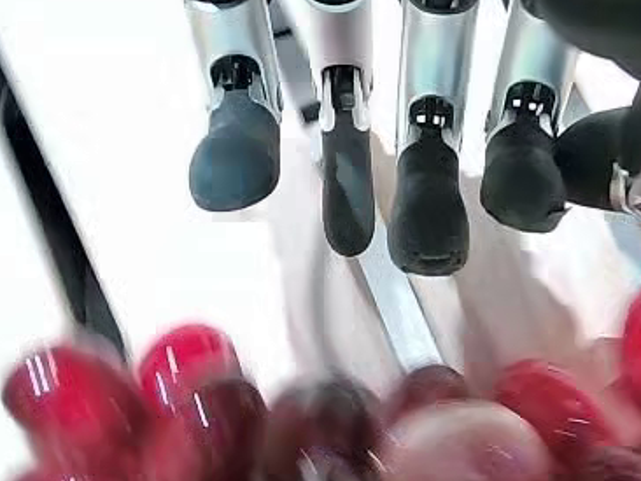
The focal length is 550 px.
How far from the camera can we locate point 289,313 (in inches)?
5.82

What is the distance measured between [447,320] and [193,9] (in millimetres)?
96

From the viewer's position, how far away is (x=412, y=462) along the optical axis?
8.7cm

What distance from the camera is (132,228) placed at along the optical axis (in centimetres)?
15.0

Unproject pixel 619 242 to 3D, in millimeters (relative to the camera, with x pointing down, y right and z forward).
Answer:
(1, 84, 147)

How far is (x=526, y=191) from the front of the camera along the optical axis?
9.3cm

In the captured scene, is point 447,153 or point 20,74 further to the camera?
point 20,74

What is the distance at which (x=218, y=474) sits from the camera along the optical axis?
99mm

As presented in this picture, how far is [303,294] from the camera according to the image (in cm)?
14.8

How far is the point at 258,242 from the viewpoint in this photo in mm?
149

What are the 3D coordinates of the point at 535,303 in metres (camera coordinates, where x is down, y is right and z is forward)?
(0.018, 0.059, 0.145)

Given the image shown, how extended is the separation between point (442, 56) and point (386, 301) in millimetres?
65

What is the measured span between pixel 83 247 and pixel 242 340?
0.05 m

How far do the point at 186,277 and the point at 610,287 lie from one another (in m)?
0.12

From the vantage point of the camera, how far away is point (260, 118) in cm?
10.6

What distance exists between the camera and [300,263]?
148 millimetres

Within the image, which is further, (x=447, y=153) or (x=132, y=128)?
(x=132, y=128)

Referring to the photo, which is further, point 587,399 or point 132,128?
point 132,128

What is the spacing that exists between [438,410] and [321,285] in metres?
0.06

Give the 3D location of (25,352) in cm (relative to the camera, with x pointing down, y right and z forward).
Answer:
(2.8, -7.2, 14.7)

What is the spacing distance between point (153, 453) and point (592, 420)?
3.16 inches
